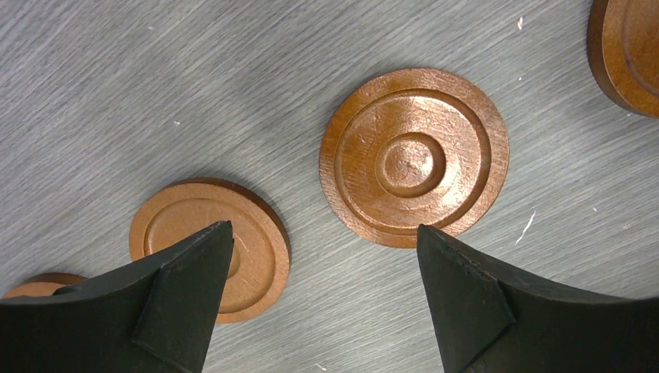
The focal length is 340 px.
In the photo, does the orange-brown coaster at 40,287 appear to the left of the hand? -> yep
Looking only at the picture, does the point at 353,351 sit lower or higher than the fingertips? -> lower
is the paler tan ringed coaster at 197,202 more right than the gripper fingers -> nope
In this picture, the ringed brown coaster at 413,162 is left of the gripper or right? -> right
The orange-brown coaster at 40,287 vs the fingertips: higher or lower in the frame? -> lower
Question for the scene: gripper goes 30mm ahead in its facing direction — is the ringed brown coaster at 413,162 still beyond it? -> yep
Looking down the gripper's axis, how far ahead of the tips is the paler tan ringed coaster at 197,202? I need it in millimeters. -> 48mm
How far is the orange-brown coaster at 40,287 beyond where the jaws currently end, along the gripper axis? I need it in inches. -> 0.7in
